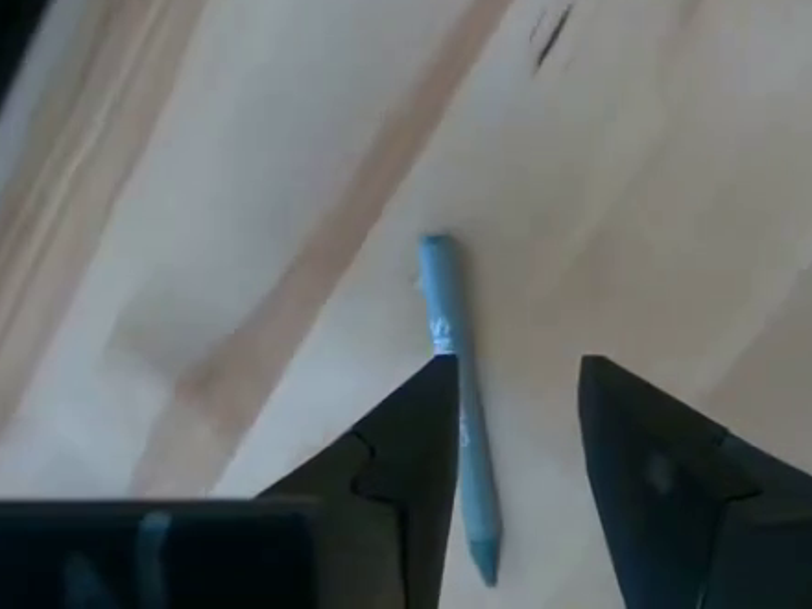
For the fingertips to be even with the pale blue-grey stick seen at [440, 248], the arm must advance 3.8 cm.
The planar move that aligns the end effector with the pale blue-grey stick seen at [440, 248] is 1.8 cm to the left and 1.5 cm up.
